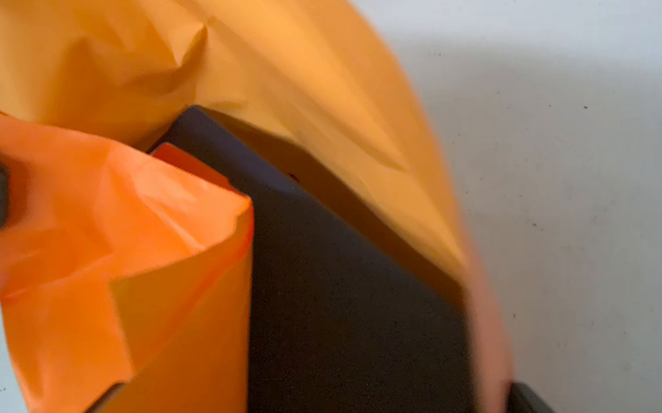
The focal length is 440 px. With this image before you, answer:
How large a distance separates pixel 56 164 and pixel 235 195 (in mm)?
52

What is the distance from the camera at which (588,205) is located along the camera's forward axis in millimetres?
220

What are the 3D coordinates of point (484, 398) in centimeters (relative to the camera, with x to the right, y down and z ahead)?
(3.0, 3.4, 9.1)

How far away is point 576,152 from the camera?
0.233 meters

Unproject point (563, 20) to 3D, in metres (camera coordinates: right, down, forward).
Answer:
(0.148, -0.112, 0.275)

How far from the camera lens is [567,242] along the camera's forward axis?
21.5cm

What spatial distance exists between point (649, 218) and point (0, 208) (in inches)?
9.94

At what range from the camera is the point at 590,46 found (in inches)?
10.19

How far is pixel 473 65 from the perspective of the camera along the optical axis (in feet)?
0.928

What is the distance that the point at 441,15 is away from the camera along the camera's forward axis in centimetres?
31.5

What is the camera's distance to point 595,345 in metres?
0.194

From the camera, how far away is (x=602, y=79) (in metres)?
0.247

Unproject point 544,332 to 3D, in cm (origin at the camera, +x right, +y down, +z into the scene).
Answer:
(9.3, 5.0, 20.2)

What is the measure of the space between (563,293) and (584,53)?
14.0 cm

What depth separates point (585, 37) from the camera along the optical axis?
0.263 m
